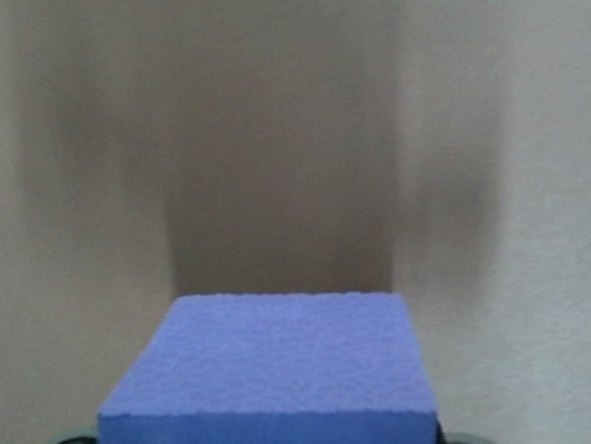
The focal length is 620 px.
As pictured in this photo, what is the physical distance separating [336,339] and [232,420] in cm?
3.6

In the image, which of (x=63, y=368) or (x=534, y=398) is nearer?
(x=534, y=398)

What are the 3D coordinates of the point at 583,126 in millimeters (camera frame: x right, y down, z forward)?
(79, -26, 164)

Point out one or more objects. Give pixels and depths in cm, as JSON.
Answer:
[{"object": "purple block", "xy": [273, 409], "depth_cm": 11.1}]

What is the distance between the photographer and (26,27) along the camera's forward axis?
0.192m

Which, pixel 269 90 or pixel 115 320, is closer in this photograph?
pixel 269 90

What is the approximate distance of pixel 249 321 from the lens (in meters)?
0.150

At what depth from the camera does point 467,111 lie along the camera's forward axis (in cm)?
17.0

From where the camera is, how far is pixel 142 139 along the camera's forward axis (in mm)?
192

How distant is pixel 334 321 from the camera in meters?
0.148

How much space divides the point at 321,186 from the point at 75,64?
0.085 metres

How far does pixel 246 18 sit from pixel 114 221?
76mm

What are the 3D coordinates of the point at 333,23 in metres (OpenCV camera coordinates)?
(0.011, -0.057, 0.173)

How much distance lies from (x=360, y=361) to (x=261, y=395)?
0.024 metres

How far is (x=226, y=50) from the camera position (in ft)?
0.594

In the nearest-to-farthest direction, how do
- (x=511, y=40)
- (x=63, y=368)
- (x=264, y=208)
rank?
1. (x=511, y=40)
2. (x=264, y=208)
3. (x=63, y=368)

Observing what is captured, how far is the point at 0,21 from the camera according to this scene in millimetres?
194

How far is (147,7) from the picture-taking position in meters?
0.183
